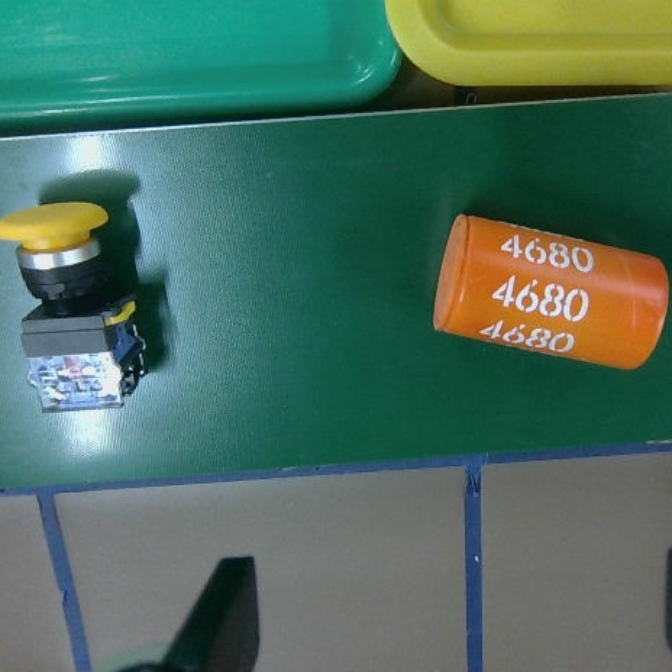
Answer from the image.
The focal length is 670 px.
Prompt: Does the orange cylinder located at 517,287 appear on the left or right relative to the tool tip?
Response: right

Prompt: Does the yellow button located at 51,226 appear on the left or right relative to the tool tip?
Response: left

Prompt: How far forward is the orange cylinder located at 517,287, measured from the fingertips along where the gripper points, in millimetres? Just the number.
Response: 90

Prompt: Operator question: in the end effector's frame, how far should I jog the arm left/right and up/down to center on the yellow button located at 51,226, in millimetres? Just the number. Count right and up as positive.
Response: (-142, 83)

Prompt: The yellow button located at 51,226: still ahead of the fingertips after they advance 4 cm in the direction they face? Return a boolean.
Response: True

